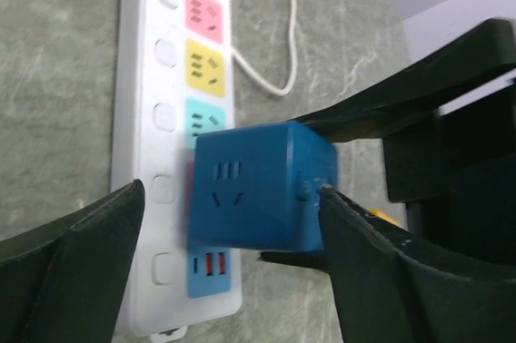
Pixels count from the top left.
If the white power strip drifted to the left in the image and the blue cube plug didn't move, would the two get closer horizontally? no
To drag the blue cube plug away from the white power strip, should I pull it leftward in the picture? no
